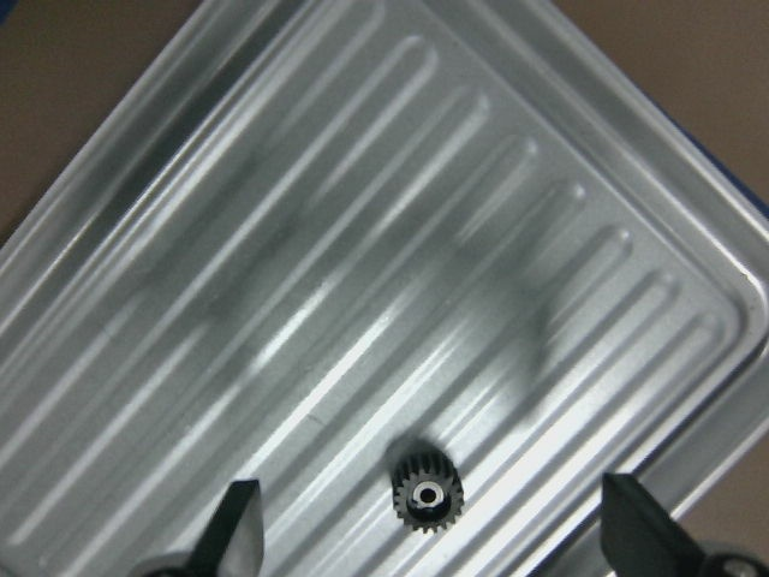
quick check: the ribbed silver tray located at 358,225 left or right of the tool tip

Left

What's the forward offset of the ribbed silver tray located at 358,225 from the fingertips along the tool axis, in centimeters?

1.0 cm

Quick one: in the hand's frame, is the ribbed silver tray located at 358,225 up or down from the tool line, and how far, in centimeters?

7.7 cm up

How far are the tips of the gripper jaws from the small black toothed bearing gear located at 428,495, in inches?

0.3 in

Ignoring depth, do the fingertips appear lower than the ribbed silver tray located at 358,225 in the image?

Yes

